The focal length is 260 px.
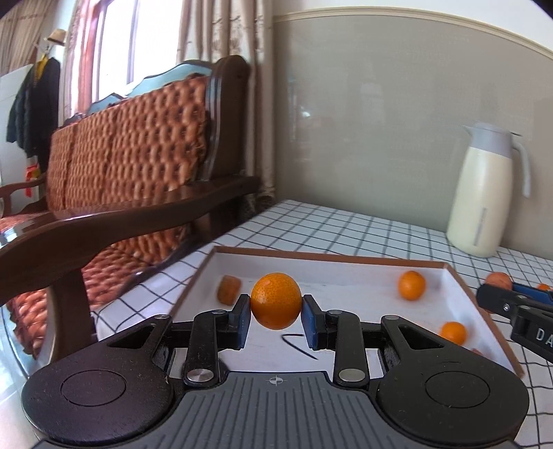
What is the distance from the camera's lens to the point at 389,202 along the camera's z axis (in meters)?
0.619

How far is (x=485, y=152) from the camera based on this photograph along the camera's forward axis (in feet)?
1.184

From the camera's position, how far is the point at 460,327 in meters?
0.221

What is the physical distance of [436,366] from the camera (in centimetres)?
5.7

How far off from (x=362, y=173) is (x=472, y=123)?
33.1 cm

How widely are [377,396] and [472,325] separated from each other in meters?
0.278

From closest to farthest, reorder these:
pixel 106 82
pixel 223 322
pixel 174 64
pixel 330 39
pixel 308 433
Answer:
pixel 308 433, pixel 223 322, pixel 330 39, pixel 174 64, pixel 106 82

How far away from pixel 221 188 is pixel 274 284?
445 millimetres

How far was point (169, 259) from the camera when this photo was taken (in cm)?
54.0

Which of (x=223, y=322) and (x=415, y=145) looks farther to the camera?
(x=415, y=145)

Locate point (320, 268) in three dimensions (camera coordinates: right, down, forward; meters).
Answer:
(0.058, 0.039, 0.337)

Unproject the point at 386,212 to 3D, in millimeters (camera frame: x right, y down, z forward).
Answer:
(287, -69, 631)

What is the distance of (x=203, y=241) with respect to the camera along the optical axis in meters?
0.619

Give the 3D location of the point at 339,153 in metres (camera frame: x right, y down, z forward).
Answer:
(0.165, -0.225, 0.642)

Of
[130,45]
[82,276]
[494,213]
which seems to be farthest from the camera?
[130,45]

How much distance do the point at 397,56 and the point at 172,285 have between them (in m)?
0.692

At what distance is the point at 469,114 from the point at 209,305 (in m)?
0.675

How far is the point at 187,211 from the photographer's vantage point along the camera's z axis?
0.470m

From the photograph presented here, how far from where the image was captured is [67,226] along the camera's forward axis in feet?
0.833

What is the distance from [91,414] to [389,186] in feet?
2.232

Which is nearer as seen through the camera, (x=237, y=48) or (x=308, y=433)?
(x=308, y=433)

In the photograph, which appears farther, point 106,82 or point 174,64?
point 106,82

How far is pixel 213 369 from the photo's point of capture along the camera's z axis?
0.064 meters
